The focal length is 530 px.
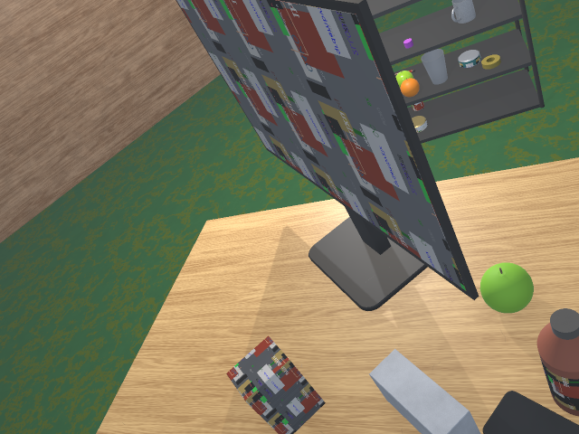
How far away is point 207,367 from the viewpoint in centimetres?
93.0

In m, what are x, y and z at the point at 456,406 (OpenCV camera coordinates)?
(0.191, 0.217, 0.601)

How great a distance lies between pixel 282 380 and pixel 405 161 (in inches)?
13.79

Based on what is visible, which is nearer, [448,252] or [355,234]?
[448,252]

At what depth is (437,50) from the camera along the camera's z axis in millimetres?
2062

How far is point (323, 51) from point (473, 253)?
0.464 metres

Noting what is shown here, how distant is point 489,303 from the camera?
715mm

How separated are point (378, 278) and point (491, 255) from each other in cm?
18.4

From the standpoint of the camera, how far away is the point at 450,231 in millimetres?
555

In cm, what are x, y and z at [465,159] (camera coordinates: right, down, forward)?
(67.6, -22.1, 201.3)

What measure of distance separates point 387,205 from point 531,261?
0.895ft

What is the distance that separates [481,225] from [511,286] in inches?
7.74

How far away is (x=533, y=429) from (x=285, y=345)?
404 mm

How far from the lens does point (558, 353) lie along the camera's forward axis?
54.4 centimetres

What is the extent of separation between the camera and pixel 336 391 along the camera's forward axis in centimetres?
77.3

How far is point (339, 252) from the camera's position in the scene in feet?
3.177

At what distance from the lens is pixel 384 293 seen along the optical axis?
2.789 feet

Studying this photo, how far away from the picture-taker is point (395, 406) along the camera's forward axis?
0.691 m

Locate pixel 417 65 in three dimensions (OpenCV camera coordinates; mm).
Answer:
(553, -655, 2275)
